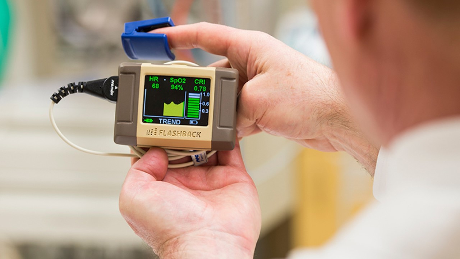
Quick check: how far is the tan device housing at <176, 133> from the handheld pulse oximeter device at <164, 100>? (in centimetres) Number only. 2.5
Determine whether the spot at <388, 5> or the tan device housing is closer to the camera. spot at <388, 5>
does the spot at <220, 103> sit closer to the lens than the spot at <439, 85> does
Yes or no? no
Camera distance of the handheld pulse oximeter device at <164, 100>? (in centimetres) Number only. 45.6
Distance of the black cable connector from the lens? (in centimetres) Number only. 46.5
